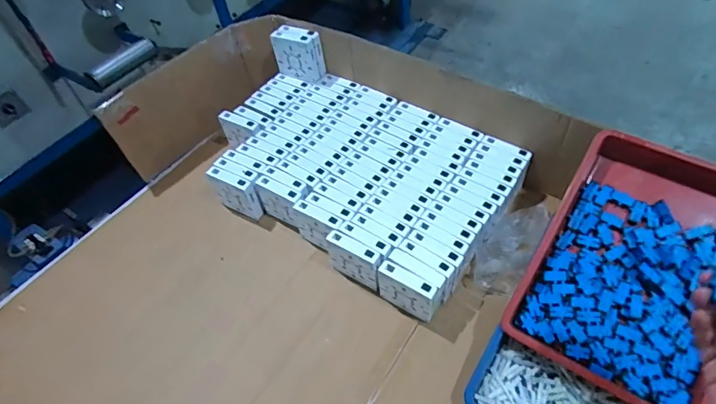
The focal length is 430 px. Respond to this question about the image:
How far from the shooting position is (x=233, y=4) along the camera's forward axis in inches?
70.26

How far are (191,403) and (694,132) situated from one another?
1960mm

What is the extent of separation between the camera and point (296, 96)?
85.6cm

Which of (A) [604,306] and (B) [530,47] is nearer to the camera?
(A) [604,306]

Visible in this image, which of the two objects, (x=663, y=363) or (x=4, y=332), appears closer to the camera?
(x=663, y=363)

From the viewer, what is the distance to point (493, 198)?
26.00 inches

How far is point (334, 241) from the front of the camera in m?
0.651

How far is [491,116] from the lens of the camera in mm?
738

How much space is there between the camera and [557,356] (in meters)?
0.542

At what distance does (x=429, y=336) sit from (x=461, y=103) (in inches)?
15.72

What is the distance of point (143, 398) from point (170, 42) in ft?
4.366

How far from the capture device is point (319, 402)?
60.1 cm

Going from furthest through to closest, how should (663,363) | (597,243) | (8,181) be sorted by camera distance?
(8,181) > (597,243) > (663,363)

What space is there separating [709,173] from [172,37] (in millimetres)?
1622

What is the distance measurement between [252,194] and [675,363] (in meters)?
0.639

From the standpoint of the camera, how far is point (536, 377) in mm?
554

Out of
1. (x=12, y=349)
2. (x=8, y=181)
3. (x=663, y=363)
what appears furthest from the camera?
(x=8, y=181)

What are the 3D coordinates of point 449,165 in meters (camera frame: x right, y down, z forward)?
(0.151, -0.060, 0.712)

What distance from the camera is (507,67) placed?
2154 millimetres

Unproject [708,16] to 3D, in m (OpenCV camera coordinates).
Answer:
(1.772, -0.937, 2.165)

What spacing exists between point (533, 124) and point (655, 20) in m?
2.170

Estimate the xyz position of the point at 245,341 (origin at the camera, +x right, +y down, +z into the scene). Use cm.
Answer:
(-17.5, 21.8, 68.1)
